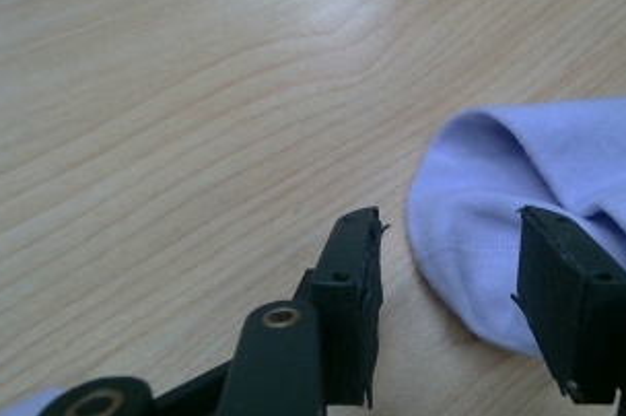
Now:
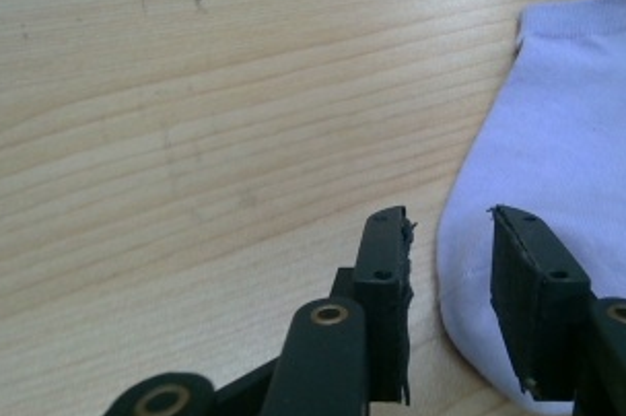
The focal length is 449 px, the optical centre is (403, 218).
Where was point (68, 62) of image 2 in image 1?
out of view
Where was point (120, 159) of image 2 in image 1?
out of view
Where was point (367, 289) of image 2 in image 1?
on the gripper
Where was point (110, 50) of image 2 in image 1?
out of view
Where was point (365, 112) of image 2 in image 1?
out of view
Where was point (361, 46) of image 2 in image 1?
out of view
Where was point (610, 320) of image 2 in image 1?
on the gripper
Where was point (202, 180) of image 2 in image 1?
out of view
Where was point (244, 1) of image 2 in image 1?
out of view
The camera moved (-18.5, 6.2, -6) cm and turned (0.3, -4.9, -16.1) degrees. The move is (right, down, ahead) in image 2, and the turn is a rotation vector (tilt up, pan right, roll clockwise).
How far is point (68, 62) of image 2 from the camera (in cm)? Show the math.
Same point in image 1: out of view, so can't triangulate
Estimated depth ~ 16.4 cm
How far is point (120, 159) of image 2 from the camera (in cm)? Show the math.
Same point in image 1: out of view, so can't triangulate
Estimated depth ~ 14.7 cm
